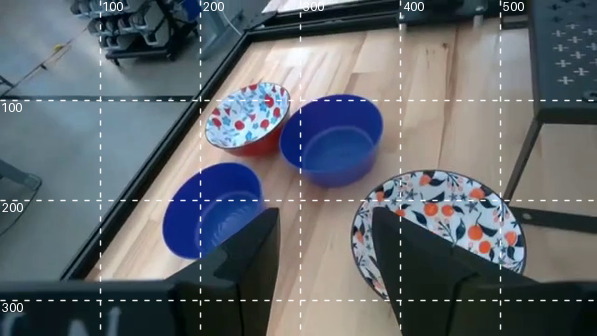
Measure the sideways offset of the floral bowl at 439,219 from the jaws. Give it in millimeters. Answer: right: 114 mm
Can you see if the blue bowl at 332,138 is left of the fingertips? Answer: no
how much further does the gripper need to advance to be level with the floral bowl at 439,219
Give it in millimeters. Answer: 144 mm
